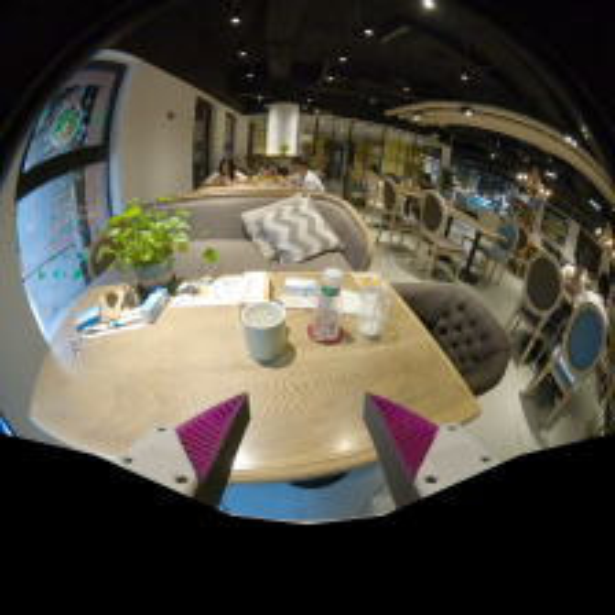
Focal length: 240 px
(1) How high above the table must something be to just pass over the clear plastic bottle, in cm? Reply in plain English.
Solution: The top of the clear plastic bottle is 16.2 cm above the table.
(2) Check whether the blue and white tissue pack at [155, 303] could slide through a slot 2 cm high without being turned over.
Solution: no
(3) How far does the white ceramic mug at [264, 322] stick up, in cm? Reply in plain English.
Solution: The white ceramic mug at [264, 322] rises 9.7 cm from the table.
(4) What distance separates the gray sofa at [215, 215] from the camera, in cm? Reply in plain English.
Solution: Looking through the camera, the gray sofa at [215, 215] is about 145.4 cm away.
